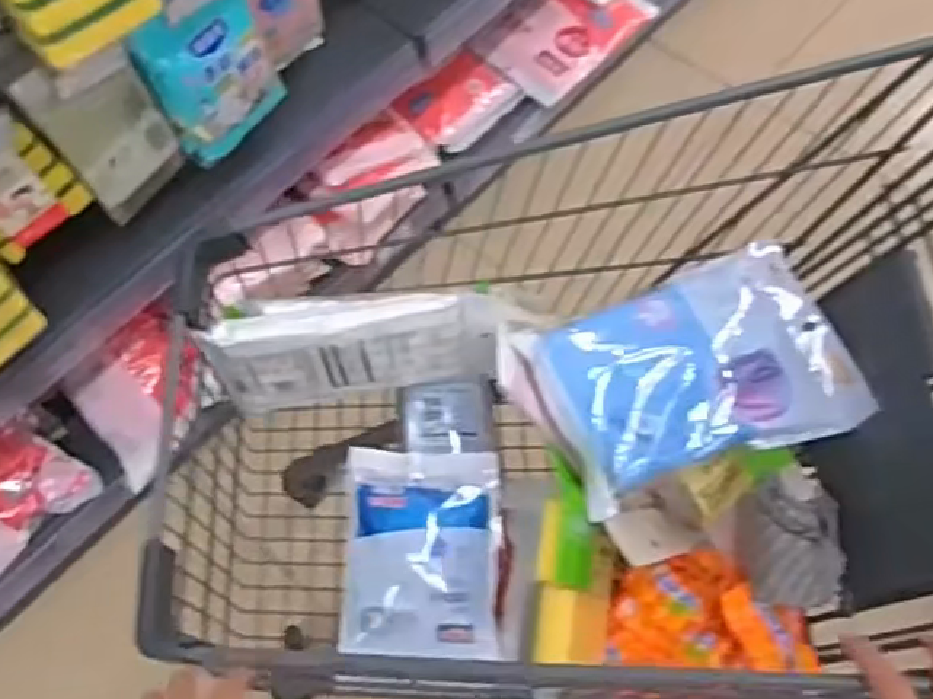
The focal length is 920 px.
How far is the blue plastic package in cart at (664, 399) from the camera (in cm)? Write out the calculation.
Edges: (538, 423), (825, 317)
True size ≈ 26.7 cm
Apparent size = sqrt((825 - 538)^2 + (423 - 317)^2) = 306 px
Distance from the camera = focal length * true size / apparent size = 920 * 26.7 / 306 = 80.3 cm
